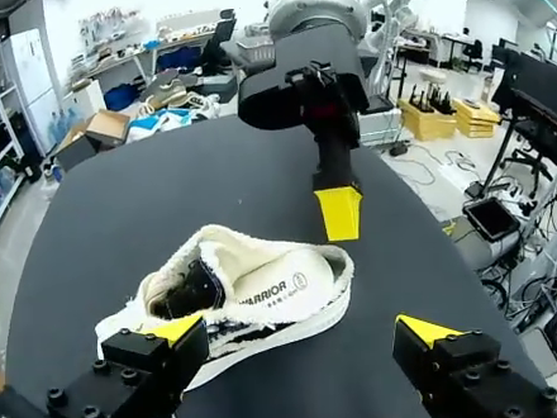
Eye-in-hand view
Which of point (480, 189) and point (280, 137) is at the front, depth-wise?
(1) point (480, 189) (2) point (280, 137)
2
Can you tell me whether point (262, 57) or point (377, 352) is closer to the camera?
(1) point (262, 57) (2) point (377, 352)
2
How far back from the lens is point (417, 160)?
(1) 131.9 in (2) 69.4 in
2
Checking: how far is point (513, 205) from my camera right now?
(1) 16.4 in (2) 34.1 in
2
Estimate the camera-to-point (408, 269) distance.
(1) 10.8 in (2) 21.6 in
1
